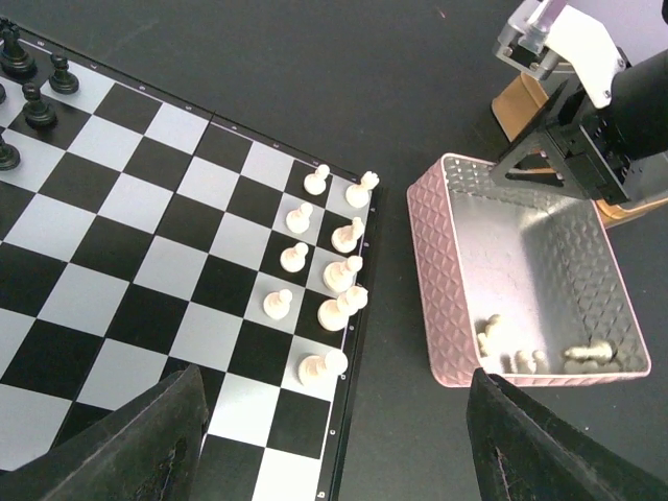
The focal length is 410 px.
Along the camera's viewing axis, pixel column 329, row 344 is 25.2 centimeters out.
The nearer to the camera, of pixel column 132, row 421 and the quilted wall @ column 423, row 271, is pixel column 132, row 421.
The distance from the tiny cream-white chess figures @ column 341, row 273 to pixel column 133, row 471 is 19.9 centimeters.
